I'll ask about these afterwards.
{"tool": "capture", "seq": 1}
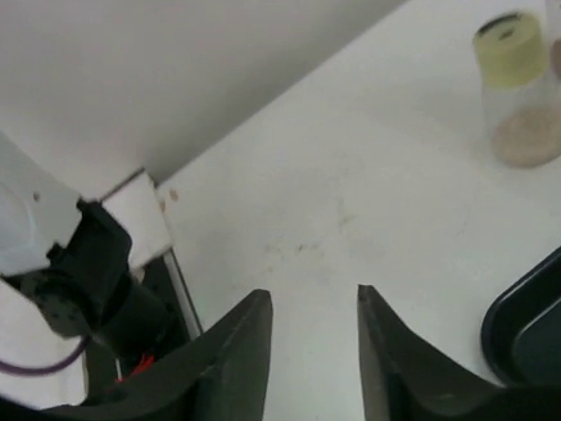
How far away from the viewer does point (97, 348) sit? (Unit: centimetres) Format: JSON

{"value_cm": 52.2}

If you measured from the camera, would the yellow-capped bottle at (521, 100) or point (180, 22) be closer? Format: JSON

{"value": "yellow-capped bottle at (521, 100)"}

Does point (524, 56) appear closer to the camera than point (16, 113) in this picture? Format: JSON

{"value": true}

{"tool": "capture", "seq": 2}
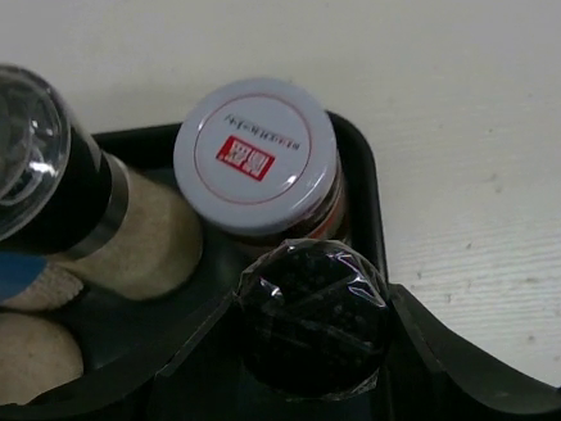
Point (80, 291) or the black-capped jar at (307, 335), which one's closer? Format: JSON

{"value": "black-capped jar at (307, 335)"}

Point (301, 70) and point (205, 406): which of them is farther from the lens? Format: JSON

{"value": "point (301, 70)"}

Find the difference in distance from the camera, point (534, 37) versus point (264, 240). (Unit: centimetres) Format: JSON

{"value_cm": 9.3}

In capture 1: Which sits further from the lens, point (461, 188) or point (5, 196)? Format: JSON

{"value": "point (461, 188)"}

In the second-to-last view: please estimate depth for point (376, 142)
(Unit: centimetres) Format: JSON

{"value_cm": 51.5}

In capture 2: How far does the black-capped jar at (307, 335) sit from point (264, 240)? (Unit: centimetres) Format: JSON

{"value_cm": 7.6}

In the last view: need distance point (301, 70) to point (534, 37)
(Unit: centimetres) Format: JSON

{"value_cm": 14.0}

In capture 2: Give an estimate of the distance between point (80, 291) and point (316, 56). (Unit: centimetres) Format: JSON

{"value_cm": 19.4}

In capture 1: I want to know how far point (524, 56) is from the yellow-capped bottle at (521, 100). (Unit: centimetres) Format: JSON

{"value_cm": 3.4}

